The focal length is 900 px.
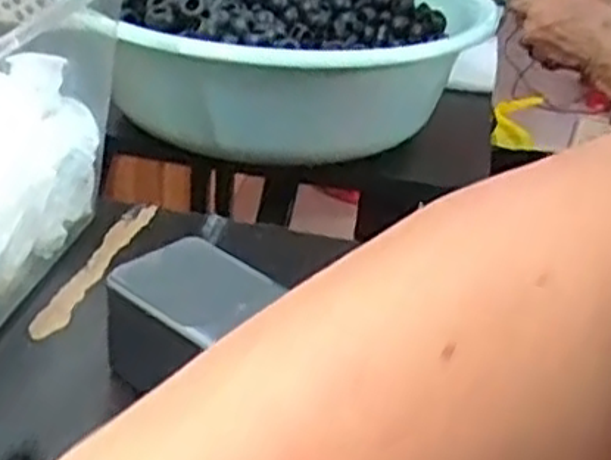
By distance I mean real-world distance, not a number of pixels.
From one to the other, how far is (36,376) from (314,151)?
240mm

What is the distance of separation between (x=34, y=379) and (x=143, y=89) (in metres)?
0.213

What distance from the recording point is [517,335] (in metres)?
0.168

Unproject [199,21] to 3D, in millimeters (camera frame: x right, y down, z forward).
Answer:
(-61, -120, 514)

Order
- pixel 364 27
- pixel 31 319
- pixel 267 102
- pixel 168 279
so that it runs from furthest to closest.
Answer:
pixel 364 27, pixel 267 102, pixel 31 319, pixel 168 279

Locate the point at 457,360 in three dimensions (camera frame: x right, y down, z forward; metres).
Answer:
(0.027, 0.023, 0.163)

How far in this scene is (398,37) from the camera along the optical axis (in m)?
0.694

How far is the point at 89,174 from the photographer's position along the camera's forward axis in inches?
19.38

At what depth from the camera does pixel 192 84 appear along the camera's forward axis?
0.529 m

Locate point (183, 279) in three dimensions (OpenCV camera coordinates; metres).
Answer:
(-0.051, 0.021, 0.376)

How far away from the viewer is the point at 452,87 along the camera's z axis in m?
0.736

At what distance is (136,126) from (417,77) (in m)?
0.197

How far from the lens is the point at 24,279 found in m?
0.445

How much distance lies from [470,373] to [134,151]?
0.504 metres

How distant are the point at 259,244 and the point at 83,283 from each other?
0.111 meters

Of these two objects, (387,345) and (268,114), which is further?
(268,114)

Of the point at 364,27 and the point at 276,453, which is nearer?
the point at 276,453

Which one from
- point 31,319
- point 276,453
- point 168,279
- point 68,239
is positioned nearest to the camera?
point 276,453

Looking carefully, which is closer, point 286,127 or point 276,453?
point 276,453

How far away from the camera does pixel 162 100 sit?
1.814ft

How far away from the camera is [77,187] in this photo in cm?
48.8

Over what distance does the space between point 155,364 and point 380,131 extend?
0.255 m

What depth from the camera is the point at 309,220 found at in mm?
657
